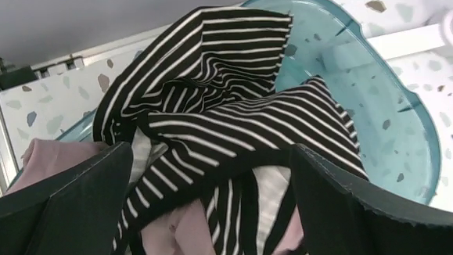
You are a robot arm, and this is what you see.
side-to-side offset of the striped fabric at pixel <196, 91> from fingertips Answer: 1.8 centimeters left.
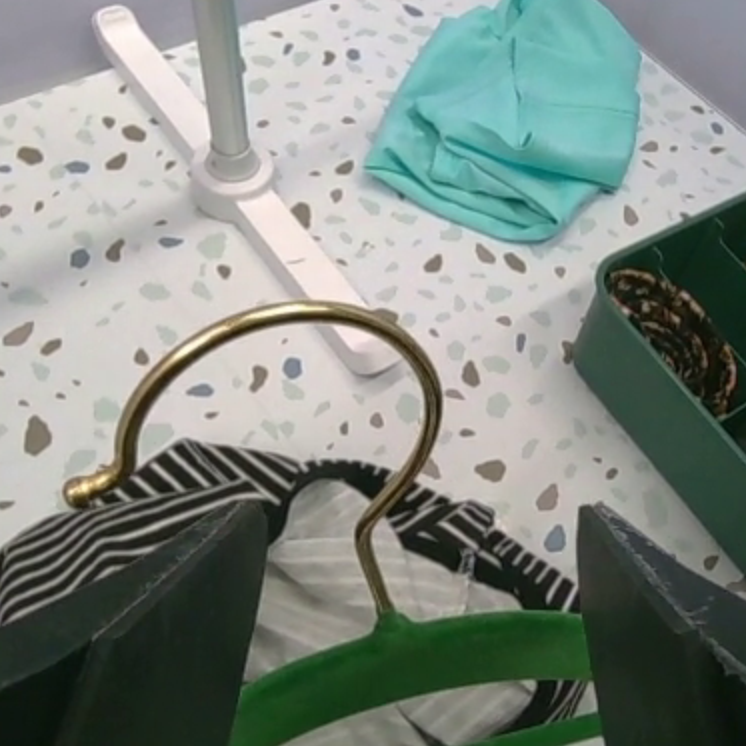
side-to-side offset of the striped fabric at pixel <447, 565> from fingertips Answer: 0.2 centimeters right.
